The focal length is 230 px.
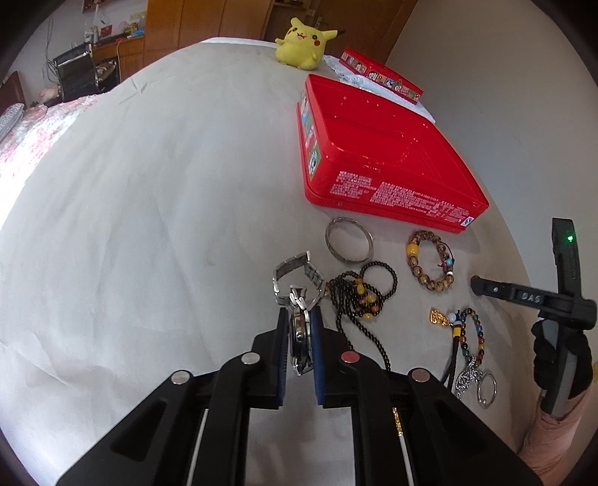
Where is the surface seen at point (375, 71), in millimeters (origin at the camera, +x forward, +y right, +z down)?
(495, 226, -545)

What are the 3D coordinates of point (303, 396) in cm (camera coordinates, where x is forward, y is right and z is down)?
(13.3, 0.3, 9.6)

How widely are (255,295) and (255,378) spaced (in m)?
0.096

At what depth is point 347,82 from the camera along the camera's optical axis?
0.516m

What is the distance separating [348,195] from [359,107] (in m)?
0.237

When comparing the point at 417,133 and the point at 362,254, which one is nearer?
the point at 362,254

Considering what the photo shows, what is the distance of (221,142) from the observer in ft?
0.765

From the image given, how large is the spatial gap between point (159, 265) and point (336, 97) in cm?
35.7

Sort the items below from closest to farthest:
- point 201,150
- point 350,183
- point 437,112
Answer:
point 350,183 < point 201,150 < point 437,112

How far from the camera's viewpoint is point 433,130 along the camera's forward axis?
0.328 metres

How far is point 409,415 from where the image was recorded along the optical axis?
0.174ft

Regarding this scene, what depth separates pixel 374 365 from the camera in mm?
69

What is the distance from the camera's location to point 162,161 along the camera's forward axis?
0.199 meters

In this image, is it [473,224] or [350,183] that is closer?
[350,183]

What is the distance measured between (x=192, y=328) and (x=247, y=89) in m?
0.391

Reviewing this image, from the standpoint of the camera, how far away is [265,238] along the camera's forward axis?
0.615 feet

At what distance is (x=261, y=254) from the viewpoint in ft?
0.589

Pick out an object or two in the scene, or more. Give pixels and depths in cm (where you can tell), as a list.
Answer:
- open red tin box [385,150]: 33.1 cm
- red lid [381,75]: 50.7 cm
- gold charm [439,318]: 19.4 cm
- yellow plush toy [303,43]
- black bead necklace [359,295]
- brown bead bracelet [430,265]
